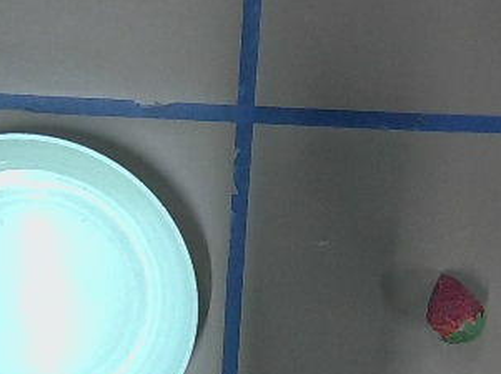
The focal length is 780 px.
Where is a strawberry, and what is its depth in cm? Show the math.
Position in the image: (455, 311)
Endpoints: (433, 292), (478, 337)
Size in the image = √((478 − 433)² + (337 − 292)²) = 64 px
True size ≈ 3.6 cm
Depth = focal length × true size ÷ size in the image = 780 × 3.6 ÷ 64 = 43.9 cm
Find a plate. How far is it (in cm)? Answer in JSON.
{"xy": [25, 291], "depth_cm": 46.4}
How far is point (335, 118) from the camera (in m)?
0.444
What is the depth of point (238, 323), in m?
0.473
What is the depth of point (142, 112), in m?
0.443
